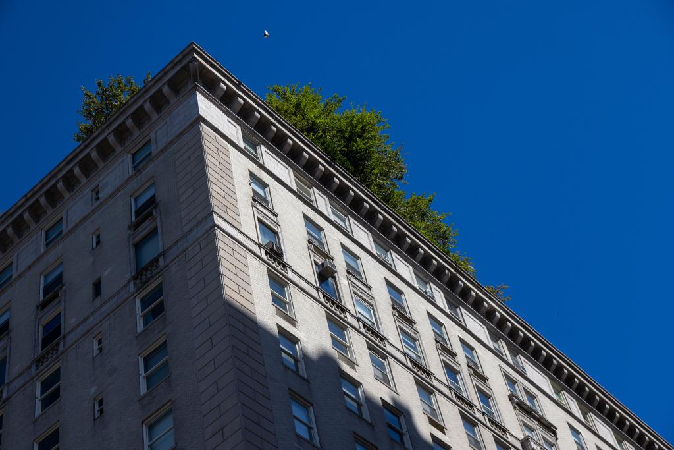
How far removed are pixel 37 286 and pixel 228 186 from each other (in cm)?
951

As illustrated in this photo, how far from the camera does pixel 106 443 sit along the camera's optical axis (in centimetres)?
3781

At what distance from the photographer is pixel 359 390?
1662 inches

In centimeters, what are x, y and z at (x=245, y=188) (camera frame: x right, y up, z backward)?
(-353, 140, -4569)

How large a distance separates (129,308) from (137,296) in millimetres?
490

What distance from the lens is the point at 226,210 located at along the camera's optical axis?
42.8m

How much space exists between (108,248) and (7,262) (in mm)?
7731

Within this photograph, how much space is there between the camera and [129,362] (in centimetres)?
3959

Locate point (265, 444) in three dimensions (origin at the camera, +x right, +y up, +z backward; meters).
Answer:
(-2.08, -6.38, -34.34)

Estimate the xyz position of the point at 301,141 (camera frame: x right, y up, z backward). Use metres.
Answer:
(-1.57, 3.70, -52.62)

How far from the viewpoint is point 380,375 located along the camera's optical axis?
44.5 metres

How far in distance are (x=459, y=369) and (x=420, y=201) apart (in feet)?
93.9

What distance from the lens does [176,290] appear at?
4016 centimetres

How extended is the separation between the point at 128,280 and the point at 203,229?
3.62 meters

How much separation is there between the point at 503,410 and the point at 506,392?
214 cm

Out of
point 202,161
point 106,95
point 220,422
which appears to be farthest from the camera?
point 106,95

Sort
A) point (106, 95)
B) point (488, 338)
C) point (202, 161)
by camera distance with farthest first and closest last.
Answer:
point (106, 95) → point (488, 338) → point (202, 161)

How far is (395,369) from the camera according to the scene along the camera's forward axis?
45.7 metres

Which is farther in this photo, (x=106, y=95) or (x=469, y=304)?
(x=106, y=95)

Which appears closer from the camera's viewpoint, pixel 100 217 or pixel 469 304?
pixel 100 217

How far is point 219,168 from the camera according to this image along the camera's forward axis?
4484cm

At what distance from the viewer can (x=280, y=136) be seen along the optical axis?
169 feet

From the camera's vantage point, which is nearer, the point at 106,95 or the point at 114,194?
the point at 114,194
